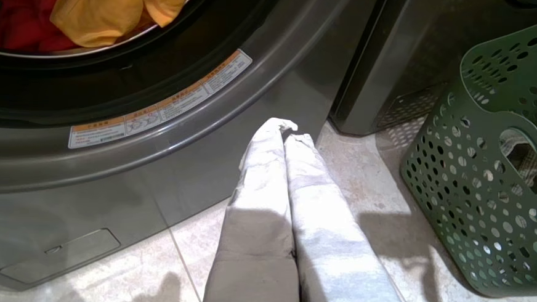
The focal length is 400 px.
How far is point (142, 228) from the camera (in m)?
0.645
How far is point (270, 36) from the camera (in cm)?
46.2
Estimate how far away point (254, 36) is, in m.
0.455
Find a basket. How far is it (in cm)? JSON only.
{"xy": [499, 129], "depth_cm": 49.5}
